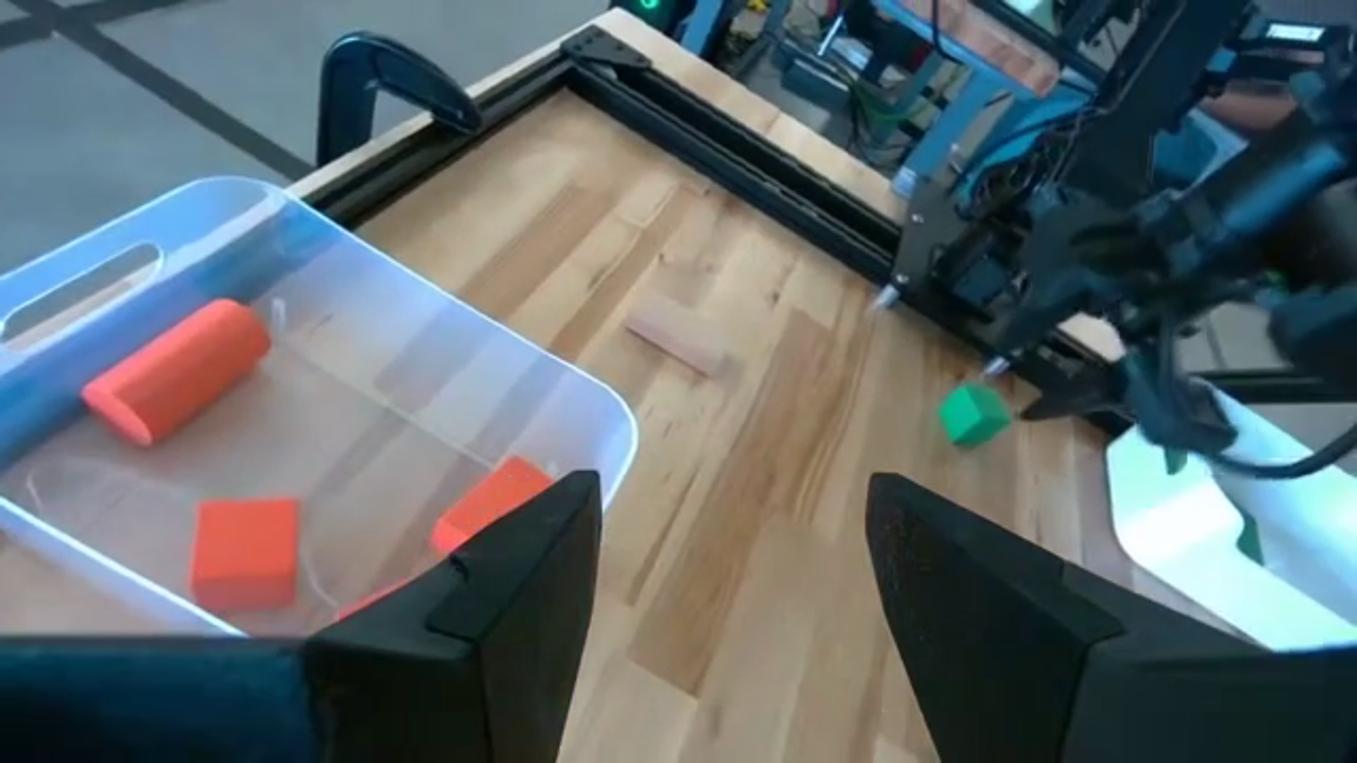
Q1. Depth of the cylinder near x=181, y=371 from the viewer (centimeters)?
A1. The depth is 27 cm.

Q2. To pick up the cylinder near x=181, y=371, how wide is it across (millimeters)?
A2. Something like 32 mm.

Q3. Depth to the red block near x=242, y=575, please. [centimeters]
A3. It's roughly 23 cm from the lens.

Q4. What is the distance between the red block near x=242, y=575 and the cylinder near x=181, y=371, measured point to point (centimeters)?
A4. It comes to 9 cm.

